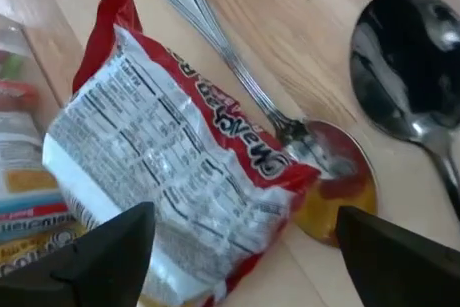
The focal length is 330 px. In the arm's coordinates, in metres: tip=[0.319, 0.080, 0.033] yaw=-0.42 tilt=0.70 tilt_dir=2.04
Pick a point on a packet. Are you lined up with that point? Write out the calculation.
Packet: pixel (241, 271)
Going straight down, the gripper lands at: (264, 215)
Offset right in the image ≈ -0.014 m
Offset up in the image ≈ -0.024 m
Image right, in the arm's axes = (cos(yaw), sin(yaw)) = (cos(-0.42), sin(-0.42)) = (0.913, -0.408)
Image up, in the arm's axes = (-sin(yaw), cos(yaw)) = (0.408, 0.913)
Move = offset right · image right + offset up · image up = -0.014 · (0.913, -0.408) + (-0.024) · (0.408, 0.913) = (-0.023, -0.016) m
New position = tip + move = (0.319, 0.080) + (-0.023, -0.016) = (0.296, 0.064) m
Length of the move = √((-0.023)² + (-0.016)²) = 0.028 m
Lined up (within 0.02 m)? 0.028 ≥ 0.02, so no
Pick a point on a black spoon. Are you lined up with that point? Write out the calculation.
Black spoon: pixel (412, 50)
Going straight down, the gripper lands at: (264, 215)
Offset right in the image ≈ 0.048 m
Offset up in the image ≈ 0.057 m
Image right, in the arm's axes = (cos(yaw), sin(yaw)) = (cos(-0.42), sin(-0.42)) = (0.913, -0.408)
Image up, in the arm's axes = (-sin(yaw), cos(yaw)) = (0.408, 0.913)
Move = offset right · image right + offset up · image up = 0.048 · (0.913, -0.408) + 0.057 · (0.408, 0.913) = (0.067, 0.032) m
New position = tip + move = (0.319, 0.080) + (0.067, 0.032) = (0.386, 0.112) m
Length of the move = √(0.067² + 0.032²) = 0.074 m
Lined up (within 0.02 m)? 0.074 ≥ 0.02, so no
